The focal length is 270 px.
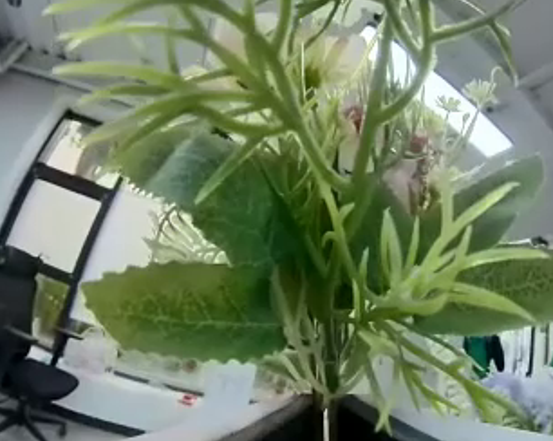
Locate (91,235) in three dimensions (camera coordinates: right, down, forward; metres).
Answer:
(-1.655, 0.094, 2.265)

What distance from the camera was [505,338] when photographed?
3773 millimetres

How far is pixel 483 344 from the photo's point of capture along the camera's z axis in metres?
2.69

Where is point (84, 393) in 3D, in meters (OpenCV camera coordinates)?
(-1.448, 1.177, 1.571)

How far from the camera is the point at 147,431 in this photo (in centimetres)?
158.0

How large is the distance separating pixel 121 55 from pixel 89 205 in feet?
4.40

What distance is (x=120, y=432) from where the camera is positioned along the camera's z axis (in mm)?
1538

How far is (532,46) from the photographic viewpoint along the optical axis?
1.08 meters

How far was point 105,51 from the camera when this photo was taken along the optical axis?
2138mm

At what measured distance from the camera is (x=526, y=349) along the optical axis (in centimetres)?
386.0

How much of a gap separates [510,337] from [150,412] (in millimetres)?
5990

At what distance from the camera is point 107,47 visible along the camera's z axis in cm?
209.5

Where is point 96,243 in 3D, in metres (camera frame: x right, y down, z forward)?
(-1.603, 0.159, 2.266)

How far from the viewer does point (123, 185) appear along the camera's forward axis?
253.5cm
